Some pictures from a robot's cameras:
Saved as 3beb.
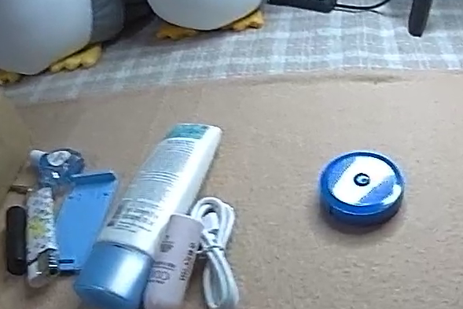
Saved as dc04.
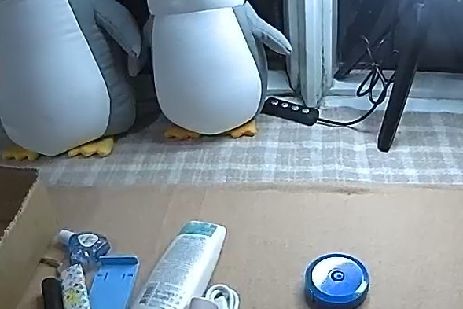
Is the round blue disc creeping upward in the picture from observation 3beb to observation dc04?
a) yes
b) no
b) no
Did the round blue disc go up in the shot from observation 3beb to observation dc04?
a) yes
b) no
b) no
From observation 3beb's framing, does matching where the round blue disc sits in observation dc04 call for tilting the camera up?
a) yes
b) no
a) yes
